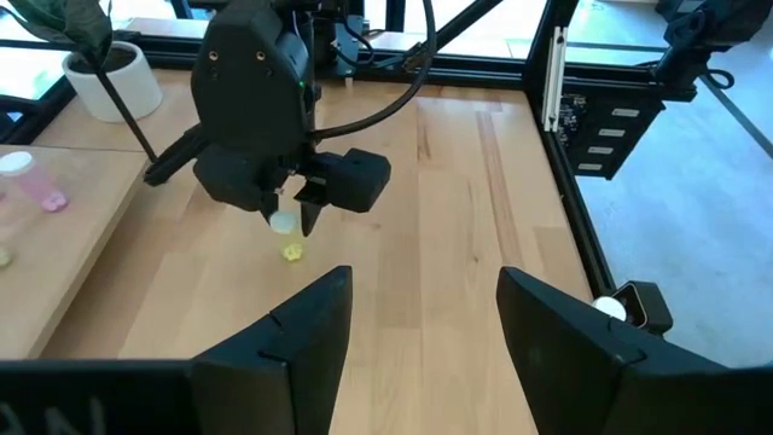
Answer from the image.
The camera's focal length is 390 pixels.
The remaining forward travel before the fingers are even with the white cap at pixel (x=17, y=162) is 253 millimetres.
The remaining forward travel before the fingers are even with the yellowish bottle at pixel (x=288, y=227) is 270 millimetres.
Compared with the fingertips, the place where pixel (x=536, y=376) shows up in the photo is lower.
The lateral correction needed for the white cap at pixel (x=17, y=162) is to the left.
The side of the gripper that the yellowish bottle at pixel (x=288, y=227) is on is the left.
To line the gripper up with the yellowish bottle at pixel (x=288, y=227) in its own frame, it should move 114 millimetres to the left and 85 millimetres down.
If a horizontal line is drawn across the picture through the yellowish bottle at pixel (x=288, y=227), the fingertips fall below it.
